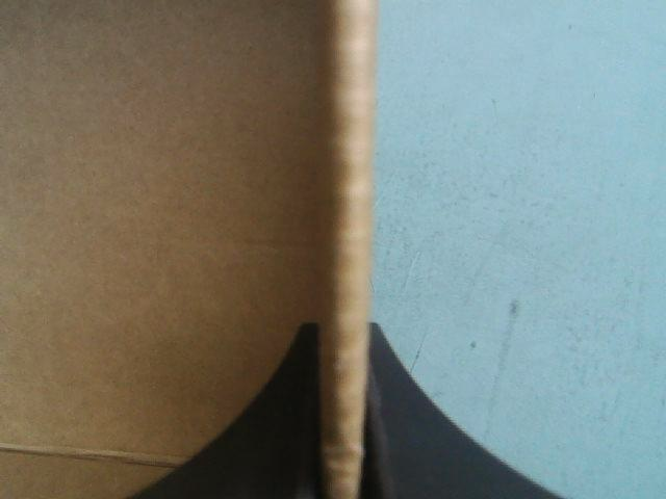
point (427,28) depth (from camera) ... 38 cm
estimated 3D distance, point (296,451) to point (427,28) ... 36 cm
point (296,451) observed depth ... 7 cm
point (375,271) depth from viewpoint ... 34 cm
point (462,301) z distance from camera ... 34 cm
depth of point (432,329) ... 33 cm
